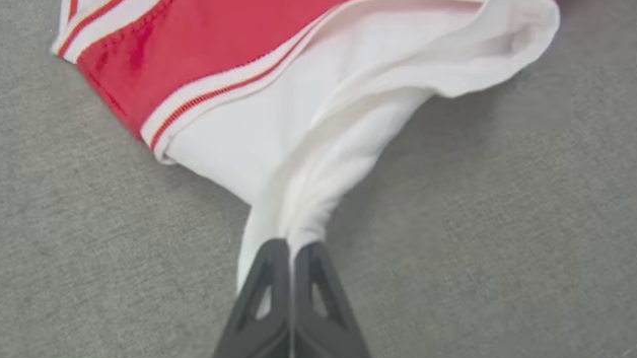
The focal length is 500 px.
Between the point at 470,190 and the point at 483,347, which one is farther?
the point at 470,190

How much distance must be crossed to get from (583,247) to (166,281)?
0.152 m

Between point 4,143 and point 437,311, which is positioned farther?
point 4,143

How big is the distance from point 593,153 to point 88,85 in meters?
0.213

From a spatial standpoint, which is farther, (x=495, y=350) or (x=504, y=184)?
(x=504, y=184)

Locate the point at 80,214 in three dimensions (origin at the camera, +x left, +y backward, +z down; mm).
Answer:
(89, -182, 13)

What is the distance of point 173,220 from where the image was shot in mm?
181

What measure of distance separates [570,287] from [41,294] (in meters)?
0.187

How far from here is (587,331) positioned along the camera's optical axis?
172 millimetres

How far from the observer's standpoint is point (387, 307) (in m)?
0.169

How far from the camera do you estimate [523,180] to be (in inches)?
7.57

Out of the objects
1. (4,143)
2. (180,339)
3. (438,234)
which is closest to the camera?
(180,339)

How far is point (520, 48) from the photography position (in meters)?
0.183

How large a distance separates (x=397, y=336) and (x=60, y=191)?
0.136 m

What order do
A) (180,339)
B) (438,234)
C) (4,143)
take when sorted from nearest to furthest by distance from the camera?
(180,339) < (438,234) < (4,143)

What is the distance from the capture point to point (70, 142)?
200mm

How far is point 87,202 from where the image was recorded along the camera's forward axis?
185 mm

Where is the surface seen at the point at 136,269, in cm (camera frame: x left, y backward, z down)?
(6.4, -17.2, 3.2)

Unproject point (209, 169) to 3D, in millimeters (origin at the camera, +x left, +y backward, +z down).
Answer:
(38, -172, -3)

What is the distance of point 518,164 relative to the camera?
0.641 ft

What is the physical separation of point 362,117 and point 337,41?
0.046 meters

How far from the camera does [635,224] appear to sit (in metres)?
0.188

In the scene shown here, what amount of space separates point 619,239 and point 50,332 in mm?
206
